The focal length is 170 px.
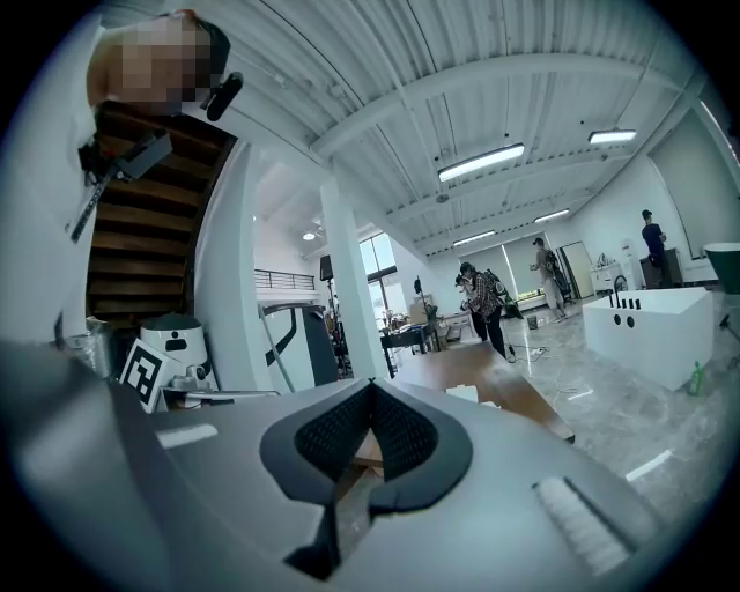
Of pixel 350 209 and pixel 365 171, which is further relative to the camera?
pixel 365 171

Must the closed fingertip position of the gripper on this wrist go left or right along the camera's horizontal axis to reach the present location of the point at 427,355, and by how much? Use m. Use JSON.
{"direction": "right", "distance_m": 0.409}

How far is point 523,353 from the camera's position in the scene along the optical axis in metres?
2.140

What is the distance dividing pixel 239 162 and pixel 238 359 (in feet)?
5.208

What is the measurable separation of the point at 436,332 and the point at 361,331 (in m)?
1.545

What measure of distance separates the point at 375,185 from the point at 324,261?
1359 mm

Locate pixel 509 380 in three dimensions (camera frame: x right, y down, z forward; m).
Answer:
(0.514, 0.328, 0.513)

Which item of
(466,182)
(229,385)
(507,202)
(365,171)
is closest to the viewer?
(229,385)

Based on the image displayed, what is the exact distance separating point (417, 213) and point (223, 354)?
3261 mm

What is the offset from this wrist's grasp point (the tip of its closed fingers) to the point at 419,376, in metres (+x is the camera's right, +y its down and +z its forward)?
(0.257, 0.384, 0.746)

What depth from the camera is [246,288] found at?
882 mm

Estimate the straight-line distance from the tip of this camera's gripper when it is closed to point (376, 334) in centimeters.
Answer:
146.7

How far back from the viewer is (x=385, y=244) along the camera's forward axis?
597.0 cm

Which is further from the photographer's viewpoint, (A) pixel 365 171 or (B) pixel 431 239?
(B) pixel 431 239

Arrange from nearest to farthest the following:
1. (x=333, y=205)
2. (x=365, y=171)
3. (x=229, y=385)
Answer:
1. (x=229, y=385)
2. (x=333, y=205)
3. (x=365, y=171)

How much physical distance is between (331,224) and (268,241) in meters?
6.699

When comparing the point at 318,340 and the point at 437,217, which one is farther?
the point at 437,217

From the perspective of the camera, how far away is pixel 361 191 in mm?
2239

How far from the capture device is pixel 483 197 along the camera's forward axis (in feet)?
9.395

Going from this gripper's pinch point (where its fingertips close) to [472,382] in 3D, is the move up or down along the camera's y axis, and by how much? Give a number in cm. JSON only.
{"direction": "down", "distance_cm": 31.2}

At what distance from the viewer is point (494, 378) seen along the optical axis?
0.577 meters

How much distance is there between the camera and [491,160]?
1520 mm

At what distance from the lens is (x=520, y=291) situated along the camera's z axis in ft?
12.674

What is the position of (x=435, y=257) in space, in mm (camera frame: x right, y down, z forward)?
(2026, -1157, 5319)

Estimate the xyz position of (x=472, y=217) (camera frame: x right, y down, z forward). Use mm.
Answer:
(2444, -1839, 3712)

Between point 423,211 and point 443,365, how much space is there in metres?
2.705

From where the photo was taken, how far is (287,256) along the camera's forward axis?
750.6 cm
